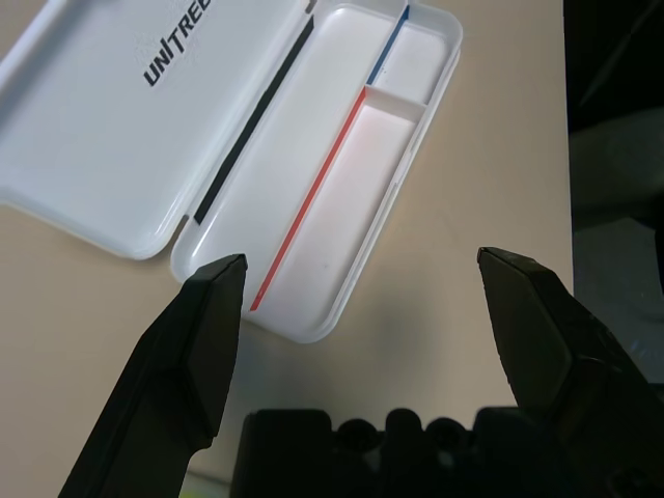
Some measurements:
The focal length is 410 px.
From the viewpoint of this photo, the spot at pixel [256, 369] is 19.2 centimetres away.
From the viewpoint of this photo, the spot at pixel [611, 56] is 69.3 centimetres away.
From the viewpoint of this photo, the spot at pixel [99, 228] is 17.7 centimetres away.
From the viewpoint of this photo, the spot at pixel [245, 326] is 19.8 centimetres away.
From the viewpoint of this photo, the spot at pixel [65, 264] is 20.8 centimetres away.
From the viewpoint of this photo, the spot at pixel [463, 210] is 21.4 centimetres away.
